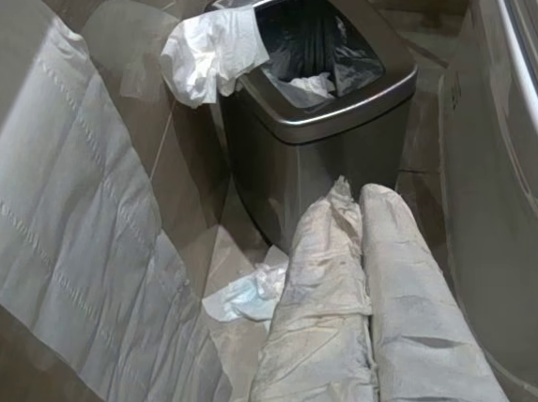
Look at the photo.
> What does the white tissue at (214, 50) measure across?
About 10.4 cm across.
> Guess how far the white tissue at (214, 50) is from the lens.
I'd estimate 63.3 cm.
